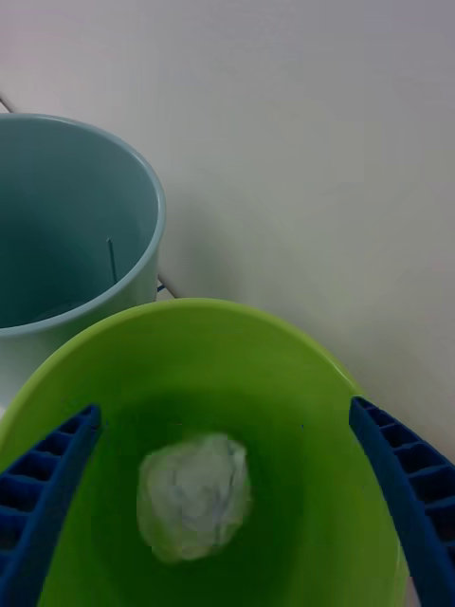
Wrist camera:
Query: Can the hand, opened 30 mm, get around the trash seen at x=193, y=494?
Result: no
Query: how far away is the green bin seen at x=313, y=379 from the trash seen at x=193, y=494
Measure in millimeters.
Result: around 133 mm
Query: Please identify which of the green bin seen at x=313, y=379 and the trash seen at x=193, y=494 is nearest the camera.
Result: the green bin
